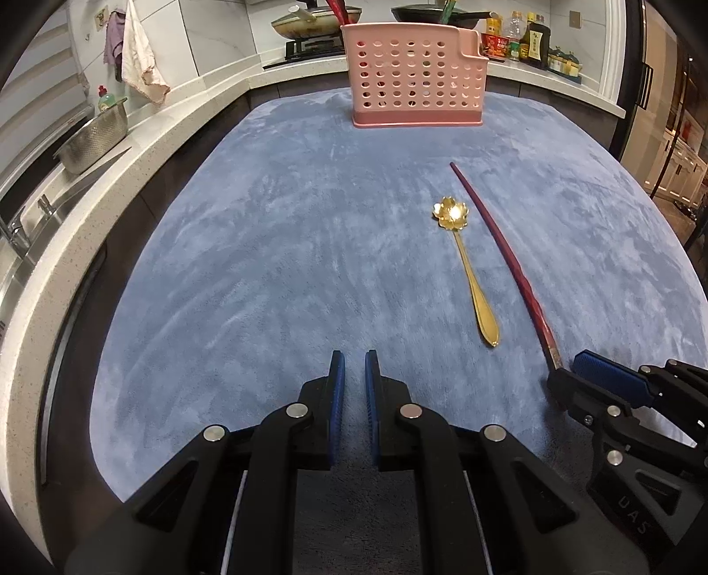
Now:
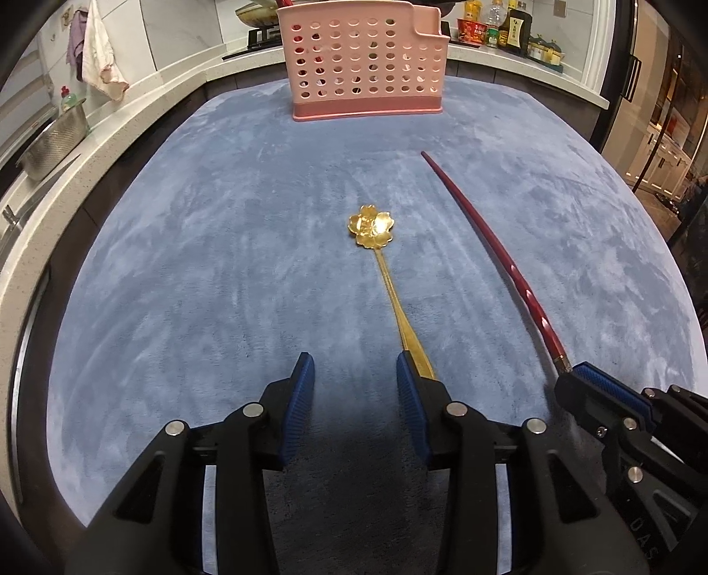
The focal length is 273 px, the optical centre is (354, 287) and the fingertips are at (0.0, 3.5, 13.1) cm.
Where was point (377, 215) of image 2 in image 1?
[455, 204]
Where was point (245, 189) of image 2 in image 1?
[326, 181]
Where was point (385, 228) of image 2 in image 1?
[461, 215]
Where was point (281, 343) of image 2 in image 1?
[385, 299]
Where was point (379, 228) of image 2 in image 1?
[456, 215]
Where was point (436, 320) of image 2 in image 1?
[504, 283]
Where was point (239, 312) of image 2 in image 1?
[342, 277]
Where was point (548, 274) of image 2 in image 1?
[580, 255]
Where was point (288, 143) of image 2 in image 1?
[356, 146]
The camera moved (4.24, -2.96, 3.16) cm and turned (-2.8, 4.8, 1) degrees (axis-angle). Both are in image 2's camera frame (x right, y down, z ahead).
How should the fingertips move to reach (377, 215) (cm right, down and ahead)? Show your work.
Same point in image 1: (455, 204)
Lens distortion: too large to triangulate
Estimated depth ~ 16.5 cm
Right of the camera = (x - centre x) * depth / focal length = (377 - 354) * 16.5 / 273 = 1.4 cm
Down from the camera = (y - centre y) * depth / focal length = (215 - 287) * 16.5 / 273 = -4.4 cm
Offset = (right, down, depth) - fingertips = (1.4, -4.4, 16.5) - (0.0, 3.5, 13.1) = (1.4, -7.9, 3.4) cm
Between the fingers? no
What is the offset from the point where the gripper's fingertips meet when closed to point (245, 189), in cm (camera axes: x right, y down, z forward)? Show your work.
Same point in image 1: (326, 181)
Lens distortion: too large to triangulate
Estimated depth ~ 20.3 cm
Right of the camera ~ -9.1 cm
Down from the camera ~ -8.1 cm
Offset = (right, down, depth) - fingertips = (-9.1, -8.1, 20.3) - (0.0, 3.5, 13.1) = (-9.1, -11.6, 7.2) cm
Between the fingers? no
